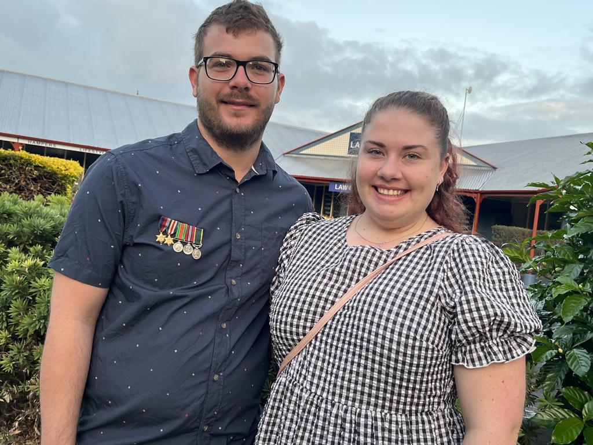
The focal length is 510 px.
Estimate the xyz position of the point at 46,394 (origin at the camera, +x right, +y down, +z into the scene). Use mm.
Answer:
(-922, 632, 1864)

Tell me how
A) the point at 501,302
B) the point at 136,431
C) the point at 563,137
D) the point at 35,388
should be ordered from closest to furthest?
the point at 501,302
the point at 136,431
the point at 35,388
the point at 563,137

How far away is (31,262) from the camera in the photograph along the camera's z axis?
2.83 metres

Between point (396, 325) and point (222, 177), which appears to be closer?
point (396, 325)

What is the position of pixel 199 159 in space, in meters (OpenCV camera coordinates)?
(-0.41, -0.27, 2.15)

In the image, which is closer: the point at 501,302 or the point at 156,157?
the point at 501,302

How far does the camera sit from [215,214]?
6.85ft

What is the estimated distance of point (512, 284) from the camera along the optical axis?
1631mm

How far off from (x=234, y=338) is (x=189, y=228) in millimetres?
474

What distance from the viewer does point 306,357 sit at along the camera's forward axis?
6.12ft

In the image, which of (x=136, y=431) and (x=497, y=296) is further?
(x=136, y=431)

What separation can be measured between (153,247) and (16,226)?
165 centimetres

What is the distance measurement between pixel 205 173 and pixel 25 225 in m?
1.64

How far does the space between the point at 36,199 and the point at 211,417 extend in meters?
2.82

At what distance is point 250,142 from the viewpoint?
87.7 inches

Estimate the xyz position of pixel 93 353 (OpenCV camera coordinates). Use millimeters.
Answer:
(-791, 511, 1974)

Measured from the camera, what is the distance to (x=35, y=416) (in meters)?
3.02

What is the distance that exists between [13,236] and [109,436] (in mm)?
1749

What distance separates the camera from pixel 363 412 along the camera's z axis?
66.7 inches

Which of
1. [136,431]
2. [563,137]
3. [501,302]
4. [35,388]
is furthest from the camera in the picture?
[563,137]

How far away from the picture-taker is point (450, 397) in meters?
1.78

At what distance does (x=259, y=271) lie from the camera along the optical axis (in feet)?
7.02

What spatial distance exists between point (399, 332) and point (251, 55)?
1.32 m
